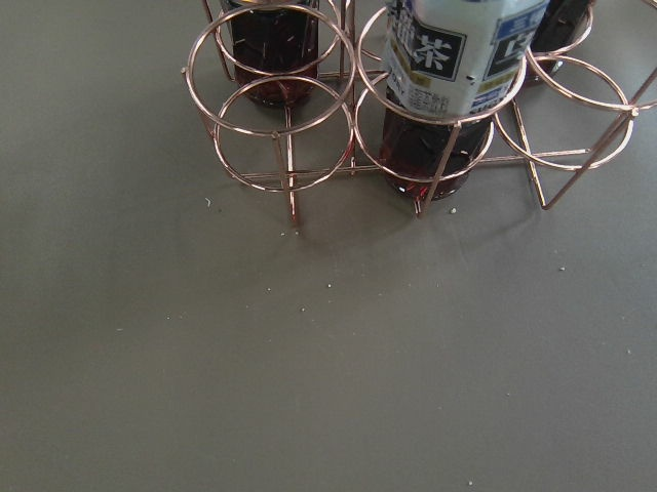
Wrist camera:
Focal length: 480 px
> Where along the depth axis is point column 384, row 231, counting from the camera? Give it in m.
0.336 metres
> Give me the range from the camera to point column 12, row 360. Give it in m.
0.308 metres
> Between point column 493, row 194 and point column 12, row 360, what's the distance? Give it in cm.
34.4 centimetres
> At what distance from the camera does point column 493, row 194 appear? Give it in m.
0.345 metres
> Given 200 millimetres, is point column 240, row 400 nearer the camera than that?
no
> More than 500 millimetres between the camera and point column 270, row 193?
no
